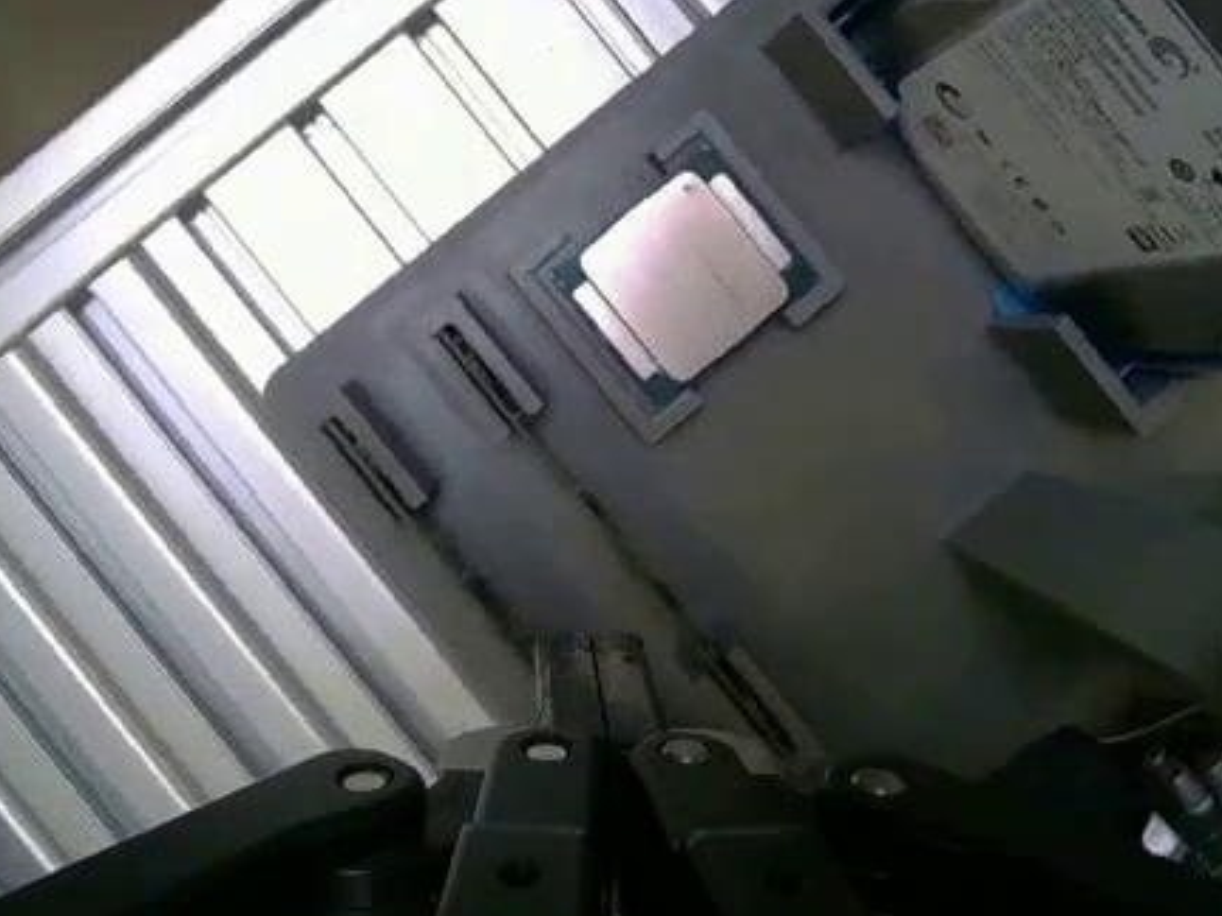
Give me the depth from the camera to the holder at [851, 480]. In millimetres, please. 290 millimetres
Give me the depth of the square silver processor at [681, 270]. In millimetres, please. 277 millimetres
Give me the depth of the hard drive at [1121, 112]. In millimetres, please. 197 millimetres
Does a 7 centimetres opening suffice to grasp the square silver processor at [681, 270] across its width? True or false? true
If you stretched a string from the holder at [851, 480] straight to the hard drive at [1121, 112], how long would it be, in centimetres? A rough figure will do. 12 centimetres
